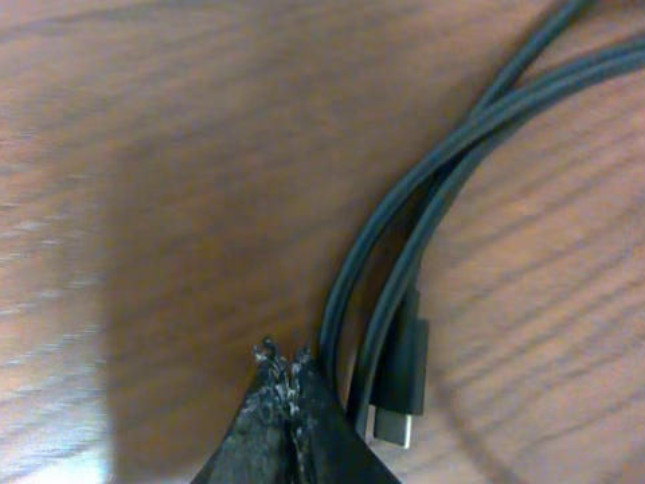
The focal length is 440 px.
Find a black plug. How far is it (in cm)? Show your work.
Pixel: (399, 382)
Endpoints: (393, 443), (408, 289)
Size in the image = sqrt((408 - 393)^2 + (443 - 289)^2) = 155 px
True size: about 3.6 cm
Distance from the camera = focal length * true size / size in the image = 440 * 3.6 / 155 = 10.2 cm
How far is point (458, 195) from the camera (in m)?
0.108
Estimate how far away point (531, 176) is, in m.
0.110
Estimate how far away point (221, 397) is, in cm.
10.1
